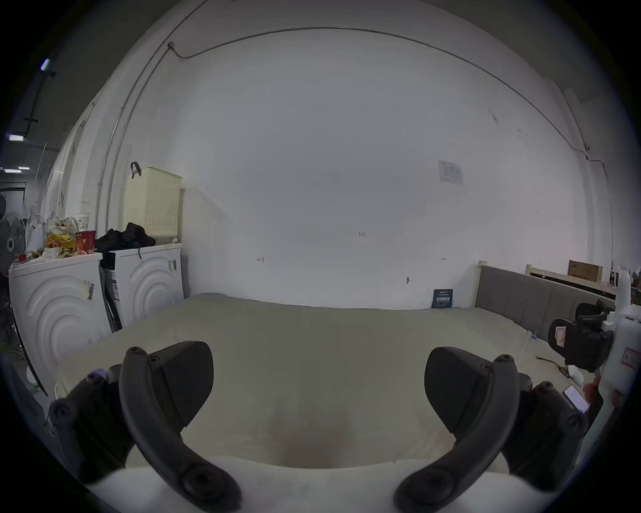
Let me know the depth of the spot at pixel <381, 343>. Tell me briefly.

Depth: 71.2 cm.

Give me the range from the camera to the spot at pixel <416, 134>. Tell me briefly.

Close to 106.2 cm.

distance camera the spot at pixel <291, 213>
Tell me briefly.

Approximately 116.2 cm.

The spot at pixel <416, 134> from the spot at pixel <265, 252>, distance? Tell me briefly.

Around 135.1 cm.

